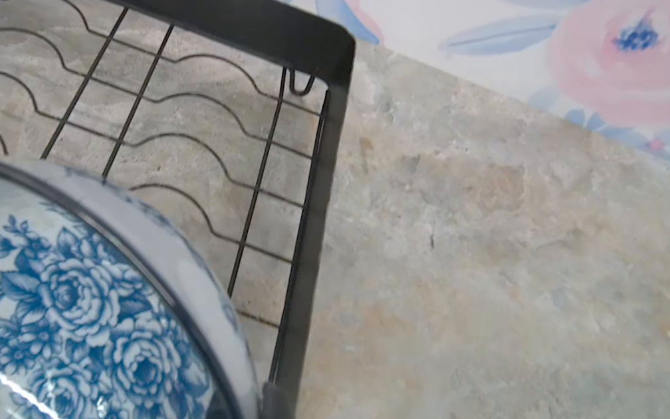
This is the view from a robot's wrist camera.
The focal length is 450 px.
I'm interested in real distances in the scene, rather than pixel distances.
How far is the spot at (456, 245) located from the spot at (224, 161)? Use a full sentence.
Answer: The straight-line distance between the spot at (456, 245) and the spot at (224, 161) is 0.17 m.
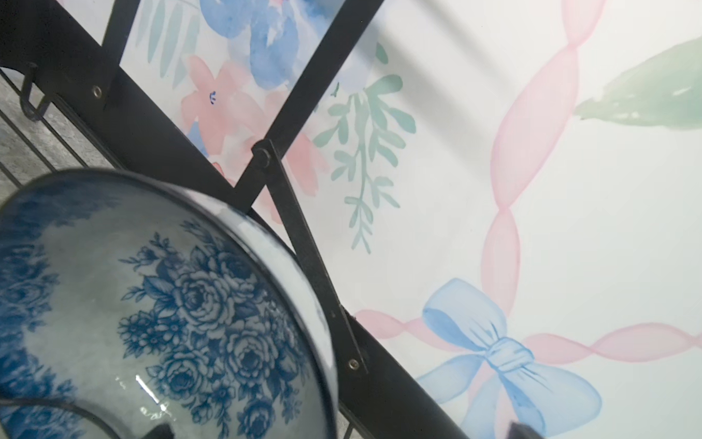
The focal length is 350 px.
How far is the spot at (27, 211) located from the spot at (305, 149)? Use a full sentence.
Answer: The straight-line distance between the spot at (27, 211) and the spot at (305, 149) is 0.20 m.
